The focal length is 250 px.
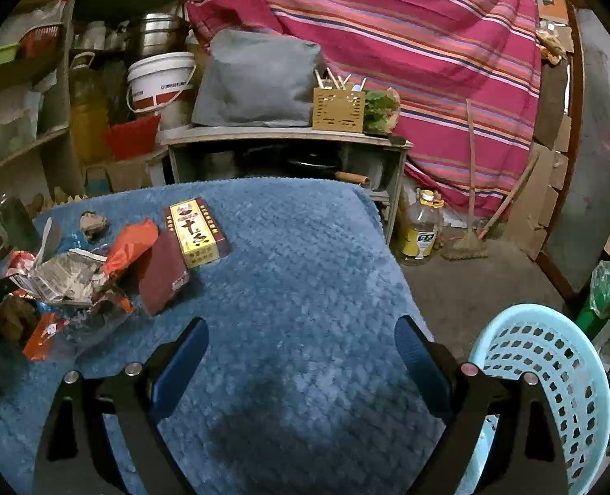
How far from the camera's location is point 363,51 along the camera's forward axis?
2.549ft

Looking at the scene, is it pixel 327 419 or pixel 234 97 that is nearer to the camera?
pixel 327 419

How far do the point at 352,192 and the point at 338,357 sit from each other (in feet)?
0.987

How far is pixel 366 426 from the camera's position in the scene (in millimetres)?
119

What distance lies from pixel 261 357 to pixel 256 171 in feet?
2.685

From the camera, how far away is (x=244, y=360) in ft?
0.523

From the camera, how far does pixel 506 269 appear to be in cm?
103.5

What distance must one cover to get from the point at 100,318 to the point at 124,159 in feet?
2.423

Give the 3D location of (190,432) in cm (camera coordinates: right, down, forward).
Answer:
(-7.0, 11.4, 11.1)

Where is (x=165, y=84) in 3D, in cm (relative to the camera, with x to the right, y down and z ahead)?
(-52.5, -61.8, 68.4)

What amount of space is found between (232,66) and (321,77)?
0.290 m

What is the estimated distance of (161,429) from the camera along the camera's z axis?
10.7 cm

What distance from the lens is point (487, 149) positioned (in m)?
0.986

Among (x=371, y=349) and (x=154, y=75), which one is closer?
(x=371, y=349)

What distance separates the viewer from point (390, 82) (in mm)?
862

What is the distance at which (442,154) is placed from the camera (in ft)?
3.410

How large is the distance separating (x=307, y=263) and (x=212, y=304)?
0.098m

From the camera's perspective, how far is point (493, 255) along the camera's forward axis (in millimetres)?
1126

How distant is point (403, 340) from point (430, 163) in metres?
1.216

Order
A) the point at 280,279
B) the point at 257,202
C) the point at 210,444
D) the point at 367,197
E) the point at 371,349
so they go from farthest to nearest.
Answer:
the point at 367,197
the point at 257,202
the point at 280,279
the point at 371,349
the point at 210,444

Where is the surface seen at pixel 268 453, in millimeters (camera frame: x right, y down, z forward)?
(-20, 118, 106)

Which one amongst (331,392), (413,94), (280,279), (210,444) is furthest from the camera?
(413,94)

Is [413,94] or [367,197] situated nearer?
[367,197]
